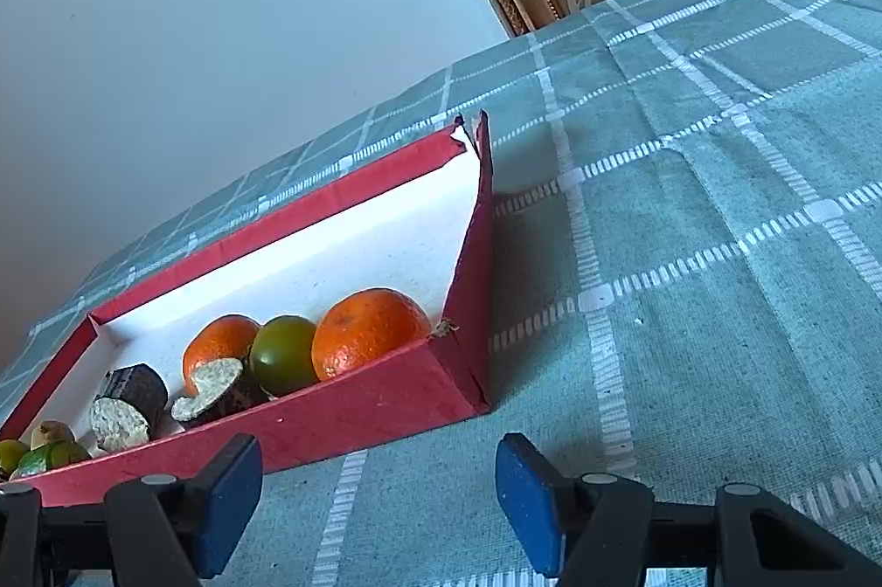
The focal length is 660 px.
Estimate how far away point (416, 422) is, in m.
0.212
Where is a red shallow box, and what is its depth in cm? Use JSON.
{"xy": [408, 224], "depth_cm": 35.8}
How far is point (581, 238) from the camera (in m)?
0.261
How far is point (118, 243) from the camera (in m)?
1.003
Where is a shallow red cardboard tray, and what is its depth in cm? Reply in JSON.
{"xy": [427, 385], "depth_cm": 20.1}
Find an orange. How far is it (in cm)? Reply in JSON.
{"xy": [374, 321], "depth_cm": 22.7}
